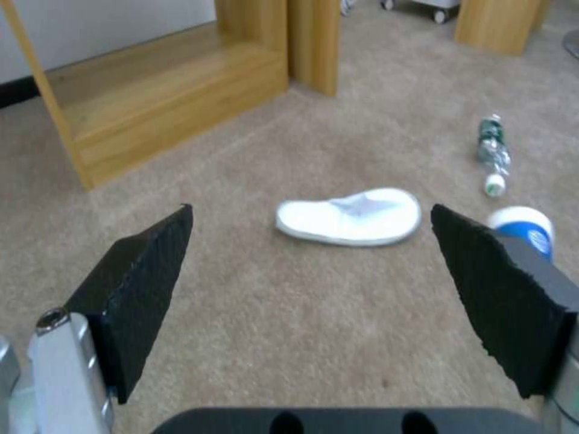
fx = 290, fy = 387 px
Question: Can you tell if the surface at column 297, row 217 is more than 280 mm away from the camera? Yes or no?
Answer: Yes.

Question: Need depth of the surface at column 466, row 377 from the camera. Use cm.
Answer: 37.6 cm.

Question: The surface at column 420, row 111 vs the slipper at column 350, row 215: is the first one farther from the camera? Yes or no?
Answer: Yes.

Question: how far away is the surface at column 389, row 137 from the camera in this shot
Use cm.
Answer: 72.6 cm.

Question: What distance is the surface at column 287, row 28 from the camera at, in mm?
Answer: 874 mm.

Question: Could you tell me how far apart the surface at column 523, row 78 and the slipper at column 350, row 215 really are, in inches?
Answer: 31.8 in.

